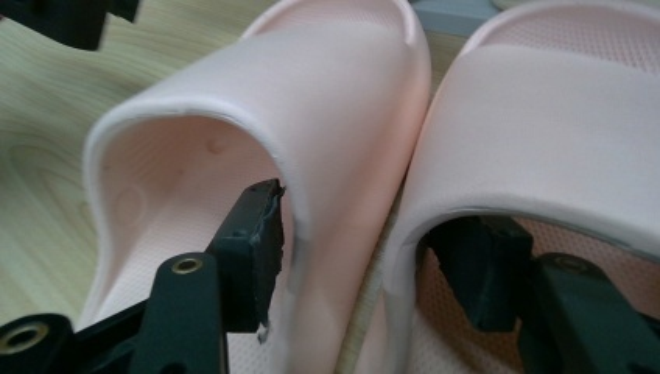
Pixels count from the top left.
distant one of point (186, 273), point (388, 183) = point (388, 183)
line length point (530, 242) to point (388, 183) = 57 mm
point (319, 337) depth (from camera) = 97 mm
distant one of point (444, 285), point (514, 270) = point (444, 285)
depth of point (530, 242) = 69 mm
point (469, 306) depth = 78 mm
